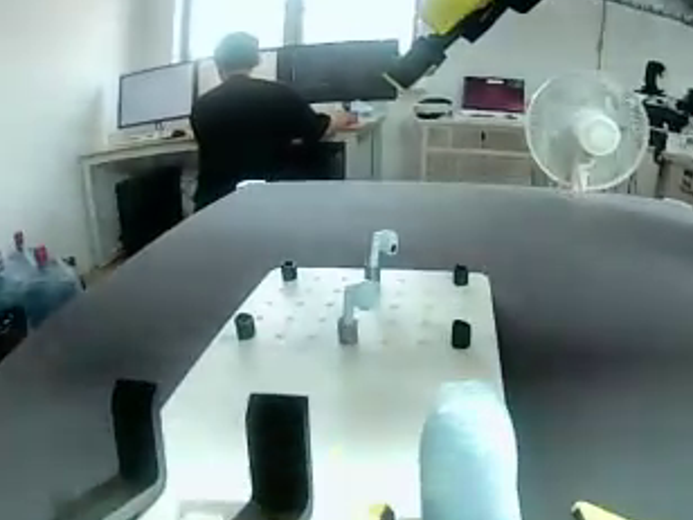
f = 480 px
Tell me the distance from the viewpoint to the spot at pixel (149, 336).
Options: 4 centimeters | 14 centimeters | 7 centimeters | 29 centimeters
29 centimeters
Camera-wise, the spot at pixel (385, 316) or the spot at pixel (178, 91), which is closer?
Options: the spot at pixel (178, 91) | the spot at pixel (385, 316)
the spot at pixel (385, 316)
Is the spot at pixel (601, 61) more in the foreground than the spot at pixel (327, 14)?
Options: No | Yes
Yes
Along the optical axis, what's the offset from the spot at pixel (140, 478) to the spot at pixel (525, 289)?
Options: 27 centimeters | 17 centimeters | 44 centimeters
17 centimeters
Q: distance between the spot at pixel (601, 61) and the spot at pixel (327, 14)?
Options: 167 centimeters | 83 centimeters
167 centimeters
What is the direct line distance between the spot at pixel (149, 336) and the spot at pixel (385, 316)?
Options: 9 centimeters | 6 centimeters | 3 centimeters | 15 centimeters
15 centimeters
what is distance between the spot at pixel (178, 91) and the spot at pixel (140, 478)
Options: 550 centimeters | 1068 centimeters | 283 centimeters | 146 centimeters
283 centimeters
